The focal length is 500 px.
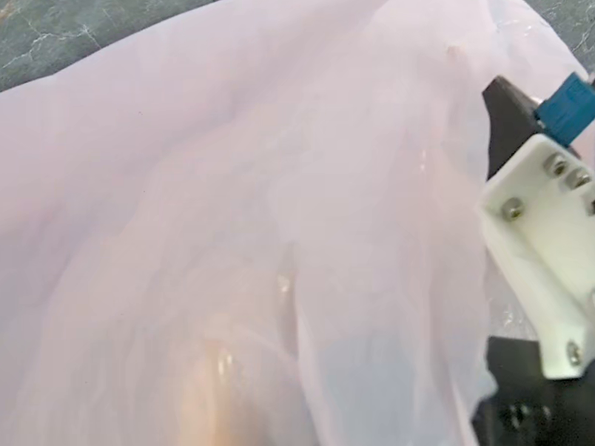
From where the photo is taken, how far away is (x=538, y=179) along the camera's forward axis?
0.426 feet

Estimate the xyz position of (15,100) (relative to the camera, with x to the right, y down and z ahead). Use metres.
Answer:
(-0.165, -0.067, 0.336)

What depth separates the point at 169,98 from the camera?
0.327 meters

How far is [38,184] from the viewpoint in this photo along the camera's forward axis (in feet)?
1.048

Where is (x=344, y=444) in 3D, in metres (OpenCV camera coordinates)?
(0.010, 0.044, 0.103)

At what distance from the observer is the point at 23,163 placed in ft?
1.053

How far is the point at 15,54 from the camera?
0.350 m

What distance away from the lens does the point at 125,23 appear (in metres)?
0.354

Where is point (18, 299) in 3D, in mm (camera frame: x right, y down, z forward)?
(-154, 42, 309)

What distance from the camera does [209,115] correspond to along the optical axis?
325 mm

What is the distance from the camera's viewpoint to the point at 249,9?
0.342 metres

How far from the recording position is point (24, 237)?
31.6 cm
